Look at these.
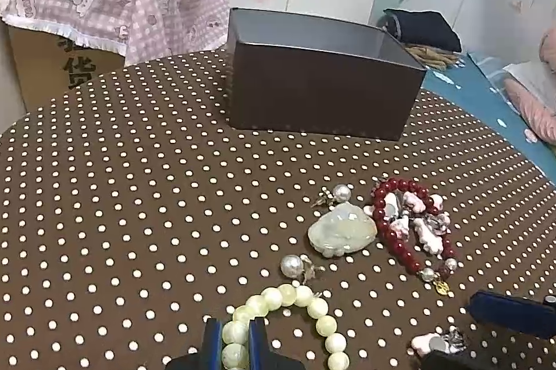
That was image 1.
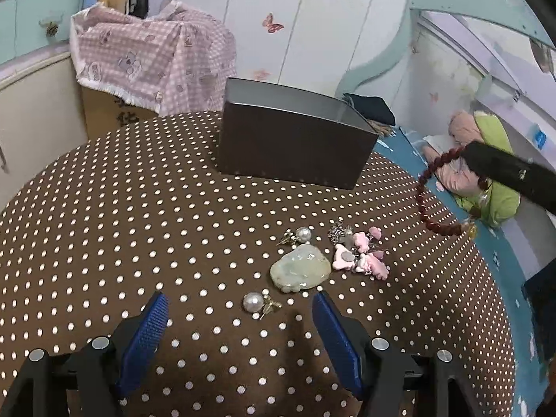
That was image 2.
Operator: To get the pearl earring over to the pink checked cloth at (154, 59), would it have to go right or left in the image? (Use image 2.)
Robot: left
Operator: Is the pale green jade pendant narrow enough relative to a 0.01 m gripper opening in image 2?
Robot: nope
